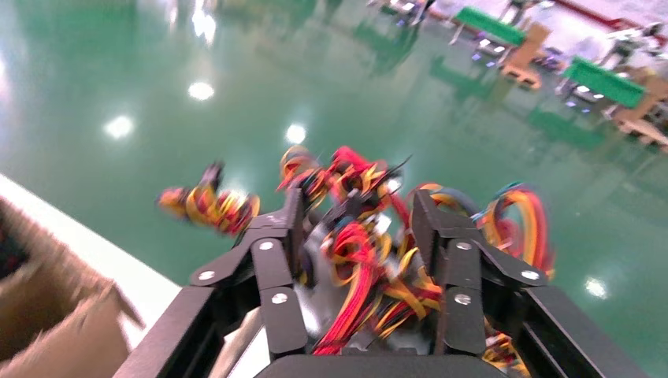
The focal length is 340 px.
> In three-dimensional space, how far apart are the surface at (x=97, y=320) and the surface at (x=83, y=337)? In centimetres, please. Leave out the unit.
1.5
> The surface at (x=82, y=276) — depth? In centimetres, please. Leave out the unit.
28.2
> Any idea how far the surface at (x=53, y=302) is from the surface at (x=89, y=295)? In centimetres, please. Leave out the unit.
8.4
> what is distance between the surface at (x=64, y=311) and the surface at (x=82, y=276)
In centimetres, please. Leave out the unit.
9.7
